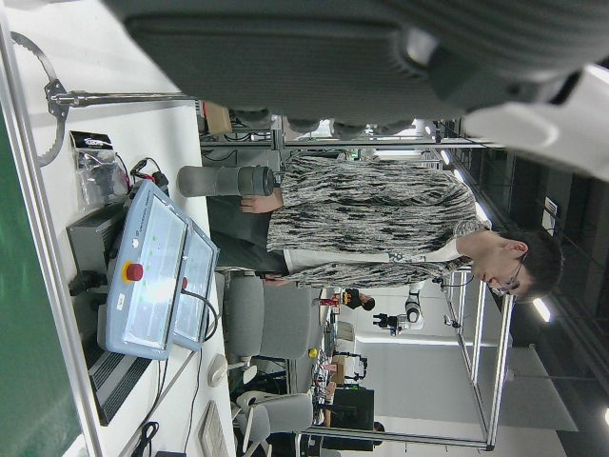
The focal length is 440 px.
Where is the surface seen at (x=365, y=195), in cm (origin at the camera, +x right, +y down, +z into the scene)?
(18.1, -9.4, 133.0)

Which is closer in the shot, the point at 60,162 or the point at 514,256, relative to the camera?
the point at 60,162

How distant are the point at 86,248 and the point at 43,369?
1.193 feet

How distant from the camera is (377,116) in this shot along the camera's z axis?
9.7 centimetres

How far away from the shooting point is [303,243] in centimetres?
137.0

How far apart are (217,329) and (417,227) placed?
2.197 feet

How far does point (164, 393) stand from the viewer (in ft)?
3.25

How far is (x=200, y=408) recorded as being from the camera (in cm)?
121.6

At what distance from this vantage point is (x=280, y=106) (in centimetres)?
9.6

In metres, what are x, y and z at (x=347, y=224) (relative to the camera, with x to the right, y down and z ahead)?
(0.126, -0.007, 1.330)

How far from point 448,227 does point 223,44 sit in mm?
1316

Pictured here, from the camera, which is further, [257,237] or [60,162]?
[257,237]

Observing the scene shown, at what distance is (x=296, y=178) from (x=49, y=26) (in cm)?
81.1

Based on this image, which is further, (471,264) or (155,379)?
(471,264)

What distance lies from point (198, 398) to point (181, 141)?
2.258 feet

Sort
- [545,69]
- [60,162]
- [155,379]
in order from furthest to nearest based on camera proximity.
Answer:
[155,379] > [60,162] > [545,69]

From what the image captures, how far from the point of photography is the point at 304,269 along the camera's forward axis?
1.43 meters

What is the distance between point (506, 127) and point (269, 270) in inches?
55.87

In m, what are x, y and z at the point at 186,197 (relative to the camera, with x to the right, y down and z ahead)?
(-0.298, -0.072, 1.092)

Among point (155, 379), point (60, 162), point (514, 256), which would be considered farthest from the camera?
point (514, 256)

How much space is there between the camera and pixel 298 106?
0.10m

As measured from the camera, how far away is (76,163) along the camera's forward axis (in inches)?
28.32

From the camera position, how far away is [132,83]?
86.1 centimetres
